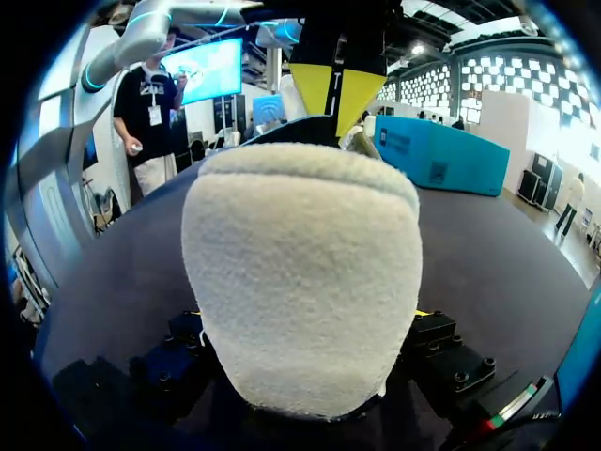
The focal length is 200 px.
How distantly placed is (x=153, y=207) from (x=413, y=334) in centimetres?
44.0

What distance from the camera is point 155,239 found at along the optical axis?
211 millimetres

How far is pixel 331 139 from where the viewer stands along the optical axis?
2.97 inches

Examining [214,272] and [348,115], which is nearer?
[214,272]

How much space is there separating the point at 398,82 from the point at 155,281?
7.957 metres

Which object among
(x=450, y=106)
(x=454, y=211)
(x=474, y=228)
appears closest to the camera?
(x=474, y=228)

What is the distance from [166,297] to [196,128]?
411.6cm

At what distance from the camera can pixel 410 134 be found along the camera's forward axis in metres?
0.369

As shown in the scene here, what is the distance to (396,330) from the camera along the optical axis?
4.7 cm

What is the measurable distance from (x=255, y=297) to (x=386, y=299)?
0.031 m

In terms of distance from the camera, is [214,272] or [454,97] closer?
[214,272]

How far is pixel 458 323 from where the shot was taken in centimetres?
11.5

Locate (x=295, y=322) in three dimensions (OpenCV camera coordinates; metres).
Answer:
(-0.004, 0.021, 0.042)

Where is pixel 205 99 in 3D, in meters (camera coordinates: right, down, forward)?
(-1.028, -1.248, 1.354)

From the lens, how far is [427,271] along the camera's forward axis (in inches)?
6.66

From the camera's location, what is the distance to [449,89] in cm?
364.0

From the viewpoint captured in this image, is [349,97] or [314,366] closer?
[314,366]

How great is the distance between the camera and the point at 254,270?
1.63 inches

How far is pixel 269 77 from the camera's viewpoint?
396.6 cm

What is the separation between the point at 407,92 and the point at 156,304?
7631mm

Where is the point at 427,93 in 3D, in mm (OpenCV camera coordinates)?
(3630, -4379, 4380)

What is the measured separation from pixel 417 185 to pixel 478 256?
0.230 m

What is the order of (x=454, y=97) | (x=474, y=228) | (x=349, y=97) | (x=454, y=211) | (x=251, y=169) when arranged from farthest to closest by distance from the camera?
(x=454, y=97)
(x=454, y=211)
(x=474, y=228)
(x=349, y=97)
(x=251, y=169)
